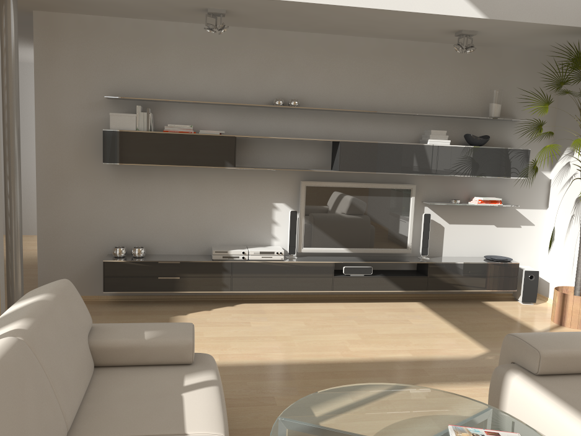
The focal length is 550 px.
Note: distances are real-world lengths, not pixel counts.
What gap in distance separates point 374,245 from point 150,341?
133 inches

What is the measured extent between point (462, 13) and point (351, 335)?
2839 millimetres

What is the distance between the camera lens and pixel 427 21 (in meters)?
4.77

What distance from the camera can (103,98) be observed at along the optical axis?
5185 millimetres

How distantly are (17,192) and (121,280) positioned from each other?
49.8 inches

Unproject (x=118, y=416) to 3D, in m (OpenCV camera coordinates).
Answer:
(-0.72, 0.83, 2.29)

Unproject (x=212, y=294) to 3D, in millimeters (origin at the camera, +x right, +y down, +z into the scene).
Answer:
(-798, 779, 5613)

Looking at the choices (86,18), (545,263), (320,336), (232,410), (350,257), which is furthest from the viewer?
(545,263)

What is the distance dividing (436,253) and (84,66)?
4.03 meters

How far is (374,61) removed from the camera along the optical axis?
5.59 m

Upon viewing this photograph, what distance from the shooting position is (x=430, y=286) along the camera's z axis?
5694mm

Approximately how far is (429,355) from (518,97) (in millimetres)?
3168

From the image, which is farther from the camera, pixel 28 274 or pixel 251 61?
pixel 28 274

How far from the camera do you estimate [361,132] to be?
5658 millimetres

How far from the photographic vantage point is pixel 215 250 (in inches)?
208

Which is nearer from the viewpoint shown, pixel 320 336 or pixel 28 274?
pixel 320 336

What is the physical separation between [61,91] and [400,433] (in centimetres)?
434

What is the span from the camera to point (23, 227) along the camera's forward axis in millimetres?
8807

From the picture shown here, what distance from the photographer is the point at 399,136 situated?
5733 mm

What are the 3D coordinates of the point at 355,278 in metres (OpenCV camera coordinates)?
(0.66, 0.61, 5.54)

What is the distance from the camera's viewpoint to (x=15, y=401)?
1756 millimetres

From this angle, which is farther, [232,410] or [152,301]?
[152,301]

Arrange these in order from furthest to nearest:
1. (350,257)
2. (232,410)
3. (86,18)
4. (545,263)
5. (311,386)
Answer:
(545,263) > (350,257) > (86,18) > (311,386) > (232,410)
